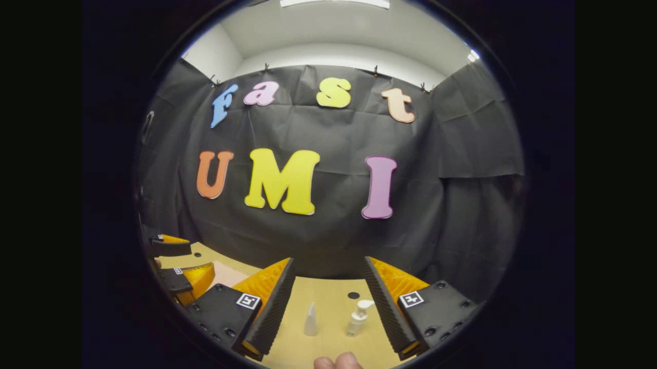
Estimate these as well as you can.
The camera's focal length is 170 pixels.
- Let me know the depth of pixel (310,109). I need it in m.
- It's 0.817 metres away.
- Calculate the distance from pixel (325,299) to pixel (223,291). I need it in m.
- They're about 0.706 metres apart.
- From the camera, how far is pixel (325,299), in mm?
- 627 millimetres from the camera.
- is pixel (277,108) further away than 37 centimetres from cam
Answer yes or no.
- Yes.
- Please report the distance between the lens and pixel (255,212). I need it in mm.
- Somewhere near 837 millimetres.
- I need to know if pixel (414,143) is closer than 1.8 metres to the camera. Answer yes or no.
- Yes.
